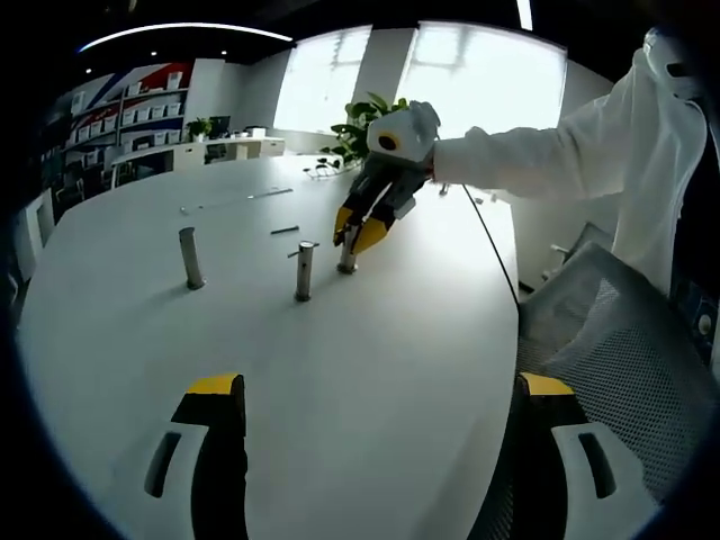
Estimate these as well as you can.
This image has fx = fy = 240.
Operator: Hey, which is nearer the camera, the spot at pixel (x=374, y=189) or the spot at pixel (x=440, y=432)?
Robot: the spot at pixel (x=440, y=432)
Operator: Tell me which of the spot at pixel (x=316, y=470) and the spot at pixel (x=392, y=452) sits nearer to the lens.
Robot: the spot at pixel (x=316, y=470)
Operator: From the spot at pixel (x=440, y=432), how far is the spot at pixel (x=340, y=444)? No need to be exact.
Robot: 8cm
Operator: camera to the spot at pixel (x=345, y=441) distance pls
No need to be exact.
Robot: 13cm
